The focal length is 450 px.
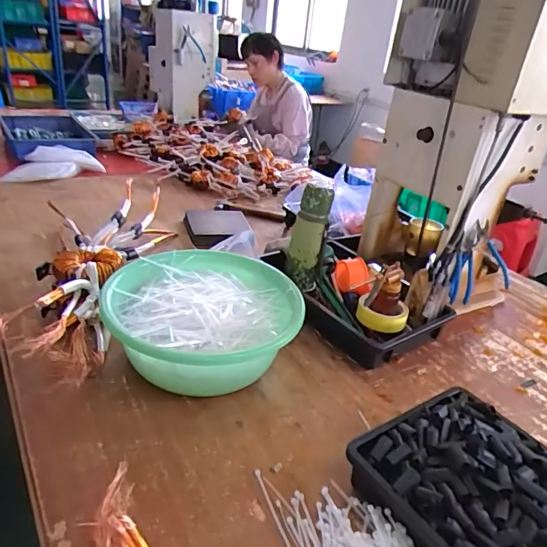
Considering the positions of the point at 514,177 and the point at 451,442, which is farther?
the point at 514,177

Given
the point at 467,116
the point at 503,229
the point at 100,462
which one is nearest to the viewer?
the point at 100,462

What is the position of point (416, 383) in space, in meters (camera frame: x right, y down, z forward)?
(0.246, 0.189, 0.772)

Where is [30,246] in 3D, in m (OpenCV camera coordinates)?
(-0.536, -0.059, 0.988)

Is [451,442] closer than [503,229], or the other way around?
[451,442]

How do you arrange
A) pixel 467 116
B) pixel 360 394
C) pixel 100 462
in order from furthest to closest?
pixel 467 116 > pixel 360 394 > pixel 100 462

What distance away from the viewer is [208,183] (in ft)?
4.646

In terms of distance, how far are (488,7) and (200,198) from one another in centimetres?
88.8

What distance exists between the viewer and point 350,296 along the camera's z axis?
0.926m

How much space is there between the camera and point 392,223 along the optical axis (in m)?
1.112

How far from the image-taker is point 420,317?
2.825 ft

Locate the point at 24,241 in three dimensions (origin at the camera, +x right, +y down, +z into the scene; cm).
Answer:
(-55.6, -7.2, 100.1)

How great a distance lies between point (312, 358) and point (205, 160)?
2.940 ft

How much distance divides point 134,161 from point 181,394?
110.4cm

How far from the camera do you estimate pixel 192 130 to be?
173.3 centimetres

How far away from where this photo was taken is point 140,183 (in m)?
1.410

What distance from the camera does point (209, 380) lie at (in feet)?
2.063

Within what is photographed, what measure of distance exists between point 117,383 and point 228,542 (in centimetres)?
29.0

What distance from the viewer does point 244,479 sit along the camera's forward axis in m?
0.567

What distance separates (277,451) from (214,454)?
85 mm

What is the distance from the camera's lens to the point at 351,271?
990 millimetres

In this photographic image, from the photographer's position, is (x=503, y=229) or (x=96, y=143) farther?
(x=503, y=229)

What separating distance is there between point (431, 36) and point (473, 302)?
565 mm
